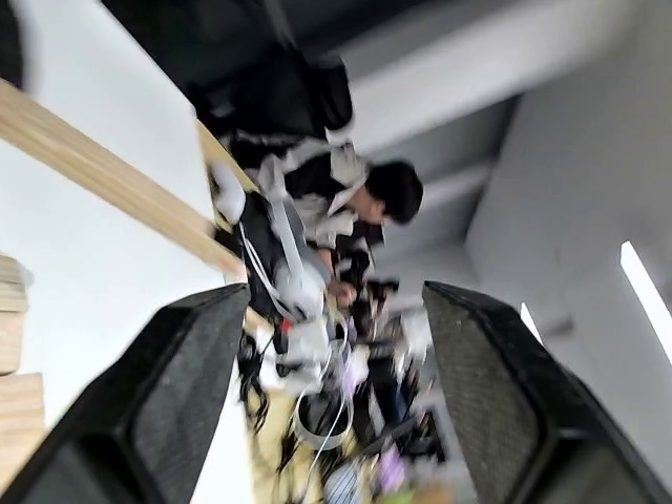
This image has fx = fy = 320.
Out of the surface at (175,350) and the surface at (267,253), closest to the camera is the surface at (175,350).
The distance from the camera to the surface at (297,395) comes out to 686 millimetres.
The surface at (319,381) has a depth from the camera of 568 millimetres.
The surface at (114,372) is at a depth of 58 millimetres.
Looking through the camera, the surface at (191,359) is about 66 millimetres away.
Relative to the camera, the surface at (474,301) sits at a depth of 75 millimetres.
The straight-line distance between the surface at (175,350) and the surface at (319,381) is 538 millimetres.
